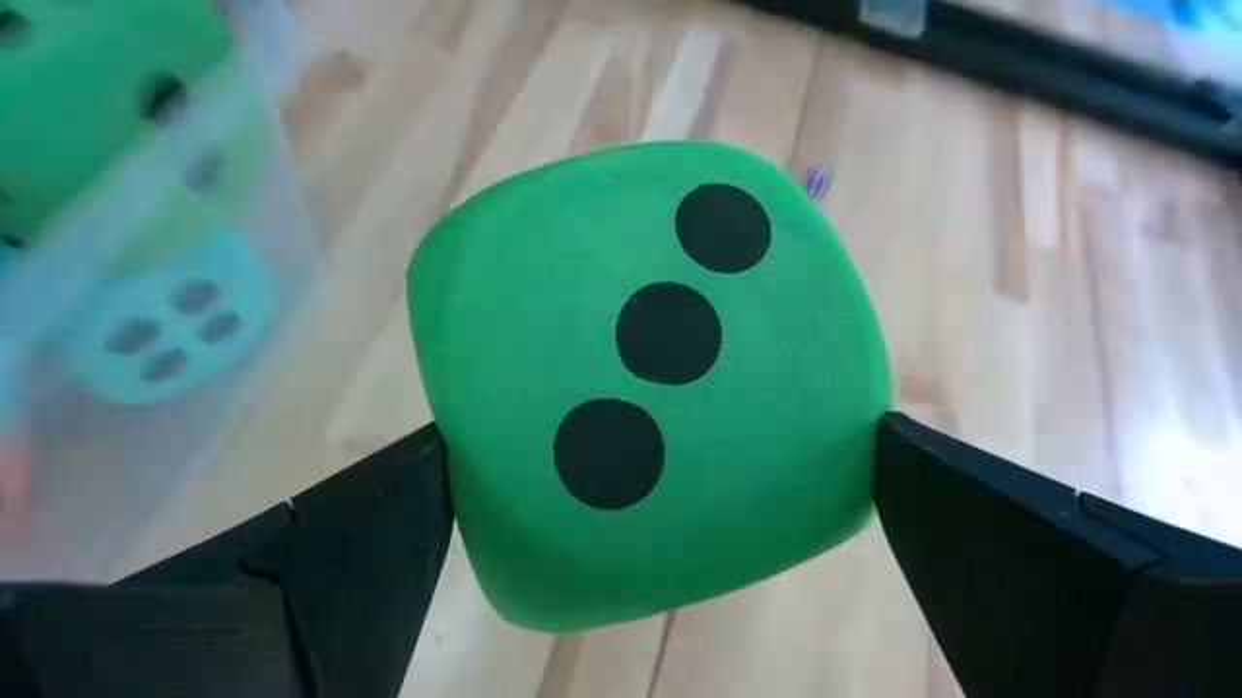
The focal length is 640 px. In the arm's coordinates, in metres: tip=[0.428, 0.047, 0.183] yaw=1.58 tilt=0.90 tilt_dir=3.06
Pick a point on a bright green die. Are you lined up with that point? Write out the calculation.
Bright green die: pixel (651, 379)
Spot straight below the gripper: (678, 452)
Error right in the picture: about -0.007 m
Error up in the picture: about 0.007 m
Picture right, in the arm's axes = (cos(yaw), sin(yaw)) = (cos(1.58), sin(1.58)) = (-0.009, 1.000)
Picture up, in the arm's axes = (-sin(yaw), cos(yaw)) = (-1.000, -0.009)
Move = error right * picture right + error up * picture up = -0.007 * (-0.009, 1.000) + 0.007 * (-1.000, -0.009) = (-0.007, -0.007) m
New position = tip + move = (0.428, 0.047) + (-0.007, -0.007) = (0.421, 0.040) m
Length of the move = sqrt((-0.007)^2 + (-0.007)^2) = 0.010 m
Lined up (within 0.02 m)? 0.010 < 0.02, so yes
